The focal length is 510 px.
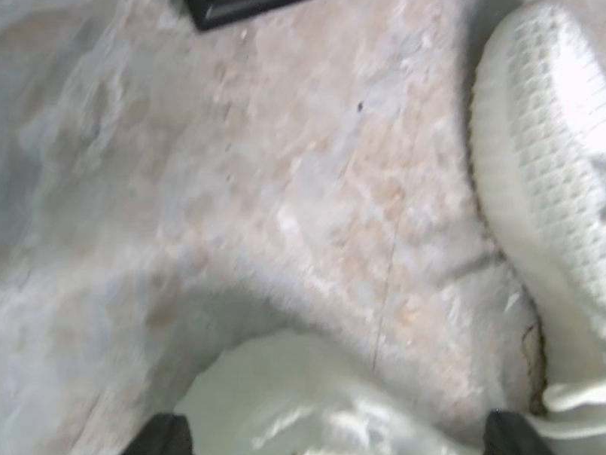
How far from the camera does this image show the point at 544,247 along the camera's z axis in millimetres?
212

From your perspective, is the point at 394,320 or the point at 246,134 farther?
the point at 394,320

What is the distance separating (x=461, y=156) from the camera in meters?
0.228

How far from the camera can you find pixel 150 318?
176 mm

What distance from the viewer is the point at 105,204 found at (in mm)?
170

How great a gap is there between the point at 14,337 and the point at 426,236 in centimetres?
15.3

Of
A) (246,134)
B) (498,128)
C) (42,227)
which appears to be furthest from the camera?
(498,128)

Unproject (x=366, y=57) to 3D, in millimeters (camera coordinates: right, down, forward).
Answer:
(27, -68, 206)

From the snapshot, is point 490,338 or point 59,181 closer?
point 59,181

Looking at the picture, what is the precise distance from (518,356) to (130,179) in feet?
0.618

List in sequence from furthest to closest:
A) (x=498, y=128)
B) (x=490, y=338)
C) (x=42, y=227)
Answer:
1. (x=490, y=338)
2. (x=498, y=128)
3. (x=42, y=227)

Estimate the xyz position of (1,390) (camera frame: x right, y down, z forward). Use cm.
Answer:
(-8.7, 4.3, 16.1)

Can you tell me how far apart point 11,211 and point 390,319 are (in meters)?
0.141

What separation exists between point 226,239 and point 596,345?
152 mm

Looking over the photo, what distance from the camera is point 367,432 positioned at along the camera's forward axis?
5.89 inches

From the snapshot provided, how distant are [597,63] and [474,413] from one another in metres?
0.160

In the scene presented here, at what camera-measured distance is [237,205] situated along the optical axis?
0.187 metres

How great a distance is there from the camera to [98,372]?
0.170m

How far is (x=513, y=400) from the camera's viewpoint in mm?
243

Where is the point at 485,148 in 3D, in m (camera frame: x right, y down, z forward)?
(0.082, -0.034, 0.219)

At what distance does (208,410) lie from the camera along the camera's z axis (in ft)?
0.521
